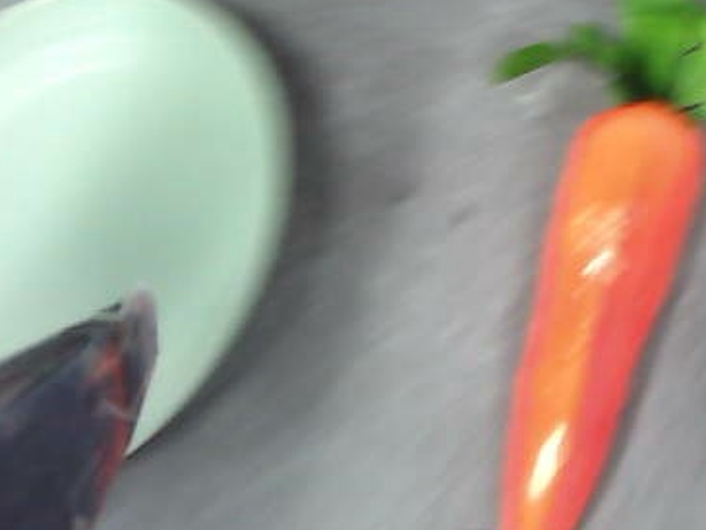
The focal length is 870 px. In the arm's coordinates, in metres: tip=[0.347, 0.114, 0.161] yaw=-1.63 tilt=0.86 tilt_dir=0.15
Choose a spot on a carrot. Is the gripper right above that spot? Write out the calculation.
Carrot: pixel (602, 289)
Spot straight below the gripper: (566, 437)
Error right in the image ≈ 0.014 m
Error up in the image ≈ 0.039 m
Image right, in the arm's axes = (cos(yaw), sin(yaw)) = (cos(-1.63), sin(-1.63)) = (-0.059, -0.998)
Image up, in the arm's axes = (-sin(yaw), cos(yaw)) = (0.998, -0.059)
Move = error right × image right + error up × image up = 0.014 × (-0.059, -0.998) + 0.039 × (0.998, -0.059) = (0.038, -0.016) m
Goal = tip + move = (0.347, 0.114) + (0.038, -0.016) = (0.385, 0.098) m
Distance to move = √(0.038² + (-0.016)²) = 0.041 m
Lined up (within 0.02 m)? 0.041 ≥ 0.02, so no
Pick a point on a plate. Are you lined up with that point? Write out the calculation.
Plate: pixel (43, 190)
Spot straight below the gripper: (566, 437)
Error right in the image ≈ -0.209 m
Error up in the image ≈ 0.105 m
Image right, in the arm's axes = (cos(yaw), sin(yaw)) = (cos(-1.63), sin(-1.63)) = (-0.059, -0.998)
Image up, in the arm's axes = (-sin(yaw), cos(yaw)) = (0.998, -0.059)
Move = error right × image right + error up × image up = -0.209 × (-0.059, -0.998) + 0.105 × (0.998, -0.059) = (0.117, 0.202) m
Goal = tip + move = (0.347, 0.114) + (0.117, 0.202) = (0.464, 0.316) m
Distance to move = √(0.117² + 0.202²) = 0.233 m
Lined up (within 0.02 m)? 0.233 ≥ 0.02, so no
